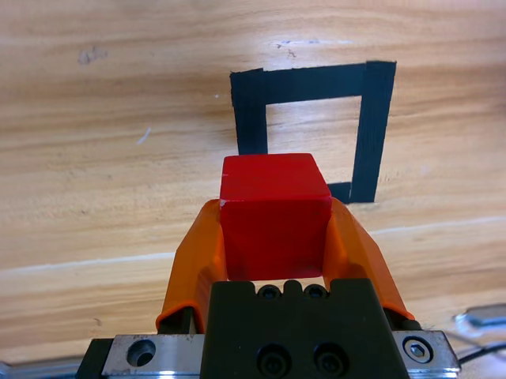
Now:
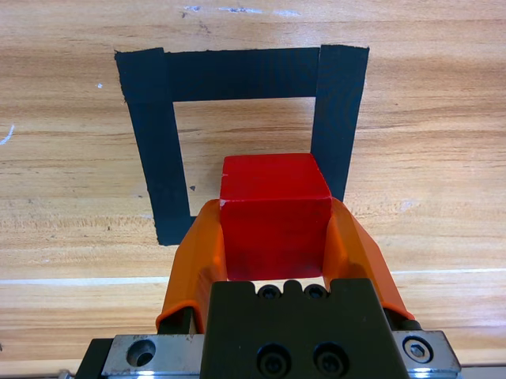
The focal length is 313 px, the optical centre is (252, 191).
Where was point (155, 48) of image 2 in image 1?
[257, 68]
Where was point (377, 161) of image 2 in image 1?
[403, 139]
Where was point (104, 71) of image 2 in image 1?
[221, 85]
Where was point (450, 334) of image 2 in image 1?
[461, 279]
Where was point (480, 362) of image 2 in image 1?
[485, 303]
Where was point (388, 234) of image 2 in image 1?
[411, 195]
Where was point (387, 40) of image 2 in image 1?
[408, 56]
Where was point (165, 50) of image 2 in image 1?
[264, 70]
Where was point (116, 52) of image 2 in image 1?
[231, 72]
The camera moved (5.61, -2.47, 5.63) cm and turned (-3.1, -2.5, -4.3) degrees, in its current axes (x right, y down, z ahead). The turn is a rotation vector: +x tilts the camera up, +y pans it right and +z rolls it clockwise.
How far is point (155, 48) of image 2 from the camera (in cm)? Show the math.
Match in image 1: (257, 68)
Lens distortion: small
Without the rotation = (257, 68) rotated by (3.1, 2.5, 4.3) degrees = (281, 49)
Parallax in x = 281 - 155 = 126 px
Pixels from centre = 281 - 252 = 29 px
Depth = (focal length · move right - pixels from centre · move ahead) / parallax = (313 · 5.61 - 29 · 5.63) / 126 = (1755.93 - 163.27) / 126 = 1592.66 / 126 = 12.6 cm
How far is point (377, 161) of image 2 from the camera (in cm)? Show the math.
Match in image 1: (403, 139)
Lens distortion: small
Without the rotation = (403, 139) rotated by (3.1, 2.5, 4.3) degrees = (426, 132)
Parallax in x = 426 - 377 = 49 px
Pixels from centre = 426 - 252 = 174 px
Depth = (focal length · move right - pixels from centre · move ahead) / parallax = (313 · 5.61 - 174 · 5.63) / 49 = (1755.93 - 979.62) / 49 = 776.31 / 49 = 15.8 cm
